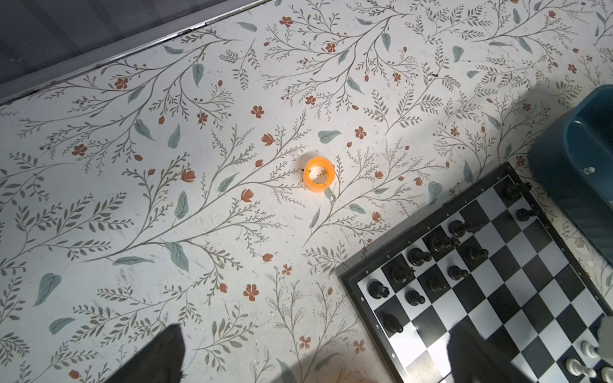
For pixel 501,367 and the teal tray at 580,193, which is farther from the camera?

The teal tray at 580,193

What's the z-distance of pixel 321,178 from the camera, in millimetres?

Around 349 mm

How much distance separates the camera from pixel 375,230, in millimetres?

Around 342 mm

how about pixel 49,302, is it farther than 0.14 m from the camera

Yes

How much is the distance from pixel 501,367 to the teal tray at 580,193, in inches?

Around 15.5 in

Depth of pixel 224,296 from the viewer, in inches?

Around 12.1 in

